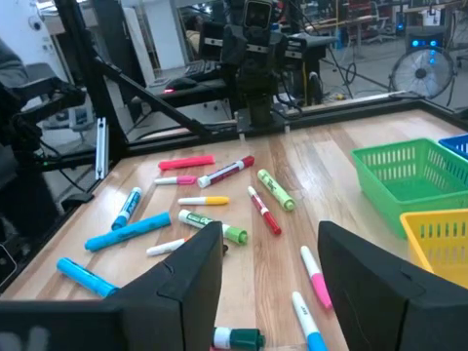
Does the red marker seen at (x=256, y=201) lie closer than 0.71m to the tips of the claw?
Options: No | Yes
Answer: Yes
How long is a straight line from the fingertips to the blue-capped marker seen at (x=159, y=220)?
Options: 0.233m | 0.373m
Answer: 0.373m
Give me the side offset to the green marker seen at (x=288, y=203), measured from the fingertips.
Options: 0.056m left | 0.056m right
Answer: 0.056m right
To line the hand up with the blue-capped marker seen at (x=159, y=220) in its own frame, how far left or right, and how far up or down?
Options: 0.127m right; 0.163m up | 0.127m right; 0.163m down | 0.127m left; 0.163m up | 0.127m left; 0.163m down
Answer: 0.127m left; 0.163m down
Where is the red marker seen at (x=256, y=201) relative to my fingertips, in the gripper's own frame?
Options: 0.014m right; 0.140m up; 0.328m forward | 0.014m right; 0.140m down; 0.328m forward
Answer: 0.014m right; 0.140m down; 0.328m forward
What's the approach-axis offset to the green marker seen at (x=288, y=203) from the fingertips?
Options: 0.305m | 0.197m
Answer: 0.305m
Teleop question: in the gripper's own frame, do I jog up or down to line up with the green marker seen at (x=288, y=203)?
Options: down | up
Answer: down
